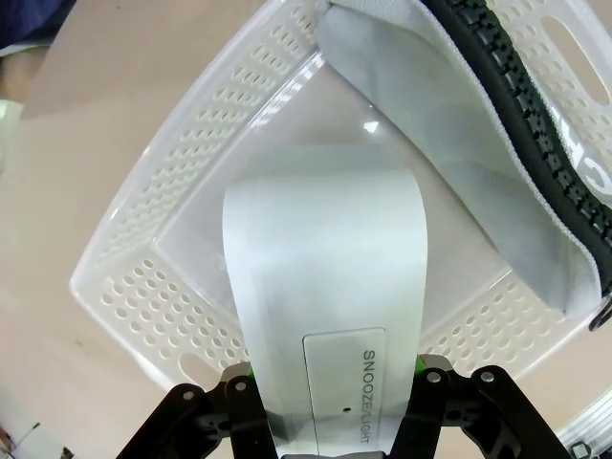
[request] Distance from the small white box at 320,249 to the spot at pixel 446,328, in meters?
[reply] ~0.19 m
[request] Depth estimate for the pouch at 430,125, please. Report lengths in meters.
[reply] ~0.15 m
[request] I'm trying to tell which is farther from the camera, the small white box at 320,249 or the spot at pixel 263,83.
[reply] The spot at pixel 263,83
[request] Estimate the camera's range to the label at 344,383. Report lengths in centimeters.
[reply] ~9 cm
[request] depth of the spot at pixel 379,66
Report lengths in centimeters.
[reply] ~14 cm
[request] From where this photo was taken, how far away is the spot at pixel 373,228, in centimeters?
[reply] ~7 cm
